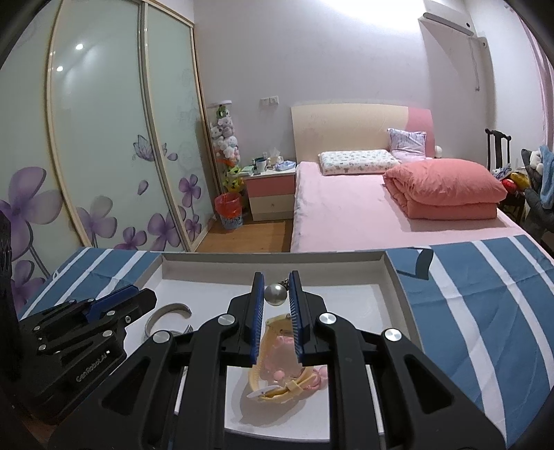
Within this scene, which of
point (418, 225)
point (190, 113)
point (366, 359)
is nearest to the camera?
point (366, 359)

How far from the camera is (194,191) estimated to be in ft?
5.941

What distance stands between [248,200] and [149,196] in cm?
102.4

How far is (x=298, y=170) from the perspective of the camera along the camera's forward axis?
182.4 cm

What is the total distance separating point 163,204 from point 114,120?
71.9cm

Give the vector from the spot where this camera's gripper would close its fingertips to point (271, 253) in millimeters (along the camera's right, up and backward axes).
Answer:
(-7, -1, -145)

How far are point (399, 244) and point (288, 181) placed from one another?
1.213 meters

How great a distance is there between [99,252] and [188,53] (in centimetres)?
213.6

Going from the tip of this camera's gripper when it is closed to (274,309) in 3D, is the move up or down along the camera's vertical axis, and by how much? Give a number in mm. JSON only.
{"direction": "down", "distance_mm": 61}

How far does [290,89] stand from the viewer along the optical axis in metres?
1.748

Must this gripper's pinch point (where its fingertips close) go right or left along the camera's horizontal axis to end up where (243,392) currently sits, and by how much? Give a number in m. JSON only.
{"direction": "left", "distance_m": 0.030}

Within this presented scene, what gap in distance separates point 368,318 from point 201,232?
6.184 ft

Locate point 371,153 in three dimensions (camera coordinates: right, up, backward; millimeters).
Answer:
(850, 644, -1718)

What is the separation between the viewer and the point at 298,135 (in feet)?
6.218

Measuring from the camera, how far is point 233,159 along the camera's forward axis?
6.429 ft

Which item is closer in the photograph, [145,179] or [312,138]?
[145,179]

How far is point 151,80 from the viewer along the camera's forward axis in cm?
109.0

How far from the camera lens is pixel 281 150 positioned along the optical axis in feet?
6.710

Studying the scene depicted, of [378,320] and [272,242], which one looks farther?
[272,242]

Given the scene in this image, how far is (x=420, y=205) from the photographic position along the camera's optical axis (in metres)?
0.877

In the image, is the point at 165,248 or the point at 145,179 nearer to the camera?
the point at 145,179

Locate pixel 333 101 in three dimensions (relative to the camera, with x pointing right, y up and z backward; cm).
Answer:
(54.7, 117.2, -174.8)

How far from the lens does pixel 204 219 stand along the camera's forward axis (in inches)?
77.68

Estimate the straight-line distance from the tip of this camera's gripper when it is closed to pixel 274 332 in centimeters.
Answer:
7.2

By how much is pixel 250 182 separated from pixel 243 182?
134 millimetres

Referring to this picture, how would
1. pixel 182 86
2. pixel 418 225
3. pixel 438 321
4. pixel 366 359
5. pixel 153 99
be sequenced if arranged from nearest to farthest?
pixel 366 359
pixel 438 321
pixel 418 225
pixel 153 99
pixel 182 86

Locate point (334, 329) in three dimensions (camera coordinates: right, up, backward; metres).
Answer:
(0.021, -0.038, -0.070)
